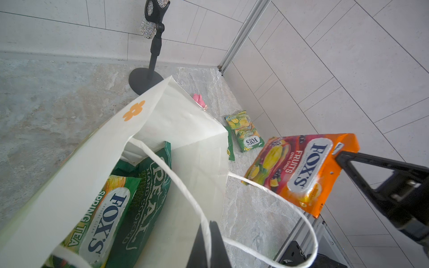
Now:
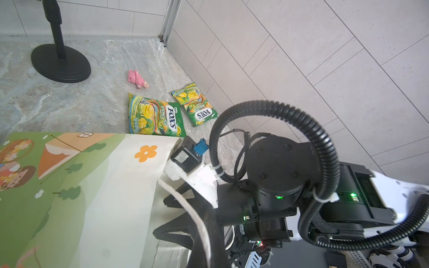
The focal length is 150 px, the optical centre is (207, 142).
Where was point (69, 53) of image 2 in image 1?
[154, 76]
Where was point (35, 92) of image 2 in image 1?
[127, 103]
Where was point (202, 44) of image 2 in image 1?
[258, 77]
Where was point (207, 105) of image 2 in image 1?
[255, 133]
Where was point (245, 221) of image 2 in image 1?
moved
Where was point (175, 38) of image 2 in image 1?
[232, 69]
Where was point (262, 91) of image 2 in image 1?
[316, 129]
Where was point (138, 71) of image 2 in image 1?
[199, 94]
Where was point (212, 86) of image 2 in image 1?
[260, 116]
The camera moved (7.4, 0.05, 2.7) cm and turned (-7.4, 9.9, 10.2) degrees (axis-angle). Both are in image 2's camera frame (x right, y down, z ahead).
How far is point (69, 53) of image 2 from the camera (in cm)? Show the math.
In image 1: (154, 76)
Lens distortion: small, but non-square pixels can throw off triangulation
Depth by eye ≈ 40.7 cm
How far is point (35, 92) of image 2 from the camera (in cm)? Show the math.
In image 1: (127, 103)
Lens distortion: small
Without the rotation = (127, 103) rotated by (7.4, -9.9, -10.2) degrees = (77, 95)
Parallax in x = 77 - 35 = 42 px
Pixels from centre = 77 - 207 = -130 px
Depth = (focal length * move right - pixels from centre * move ahead) / parallax = (150 * 7.4 - (-130) * 2.7) / 42 = (1110 - (-351)) / 42 = 1461 / 42 = 34.8 cm
